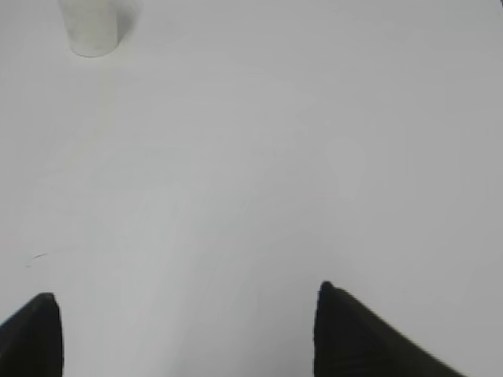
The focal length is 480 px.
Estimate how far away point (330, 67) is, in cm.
51.7
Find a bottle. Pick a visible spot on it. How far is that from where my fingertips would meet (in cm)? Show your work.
Where the fingertips would meet: pixel (188, 321), depth: about 12.1 cm
Bottle: pixel (88, 19), depth: about 49.0 cm
Forward = object depth - fingertip depth = 49.0 - 12.1 = 36.9 cm
Right of the fingertips: about -10.4 cm
Down from the fingertips: about -22.6 cm
Distance = sqrt(forward^2 + right^2 + down^2) = sqrt(36.9^2 + (-10.4)^2 + (-22.6)^2) = 44.5 cm
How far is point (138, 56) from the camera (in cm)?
52.6
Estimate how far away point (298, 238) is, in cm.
39.2
